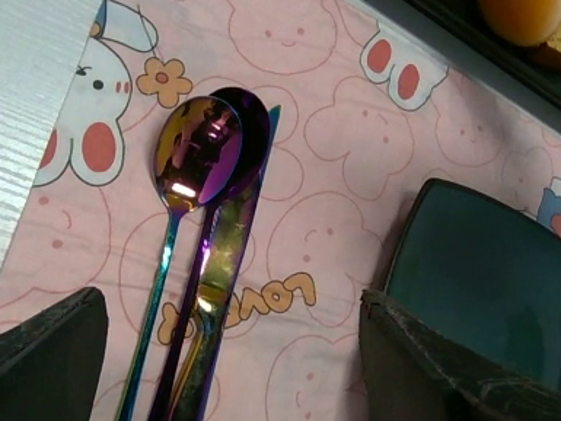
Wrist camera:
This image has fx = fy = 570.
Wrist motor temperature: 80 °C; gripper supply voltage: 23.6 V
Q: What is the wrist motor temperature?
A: The wrist motor temperature is 80 °C.
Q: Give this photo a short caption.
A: Iridescent cutlery on a pink cartoon-print mat
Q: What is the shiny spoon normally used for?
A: Eating or stirring food
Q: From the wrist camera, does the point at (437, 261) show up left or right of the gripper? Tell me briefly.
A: Hmm, right.
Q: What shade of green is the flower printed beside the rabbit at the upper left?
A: It isn't green; it's orange-brown.
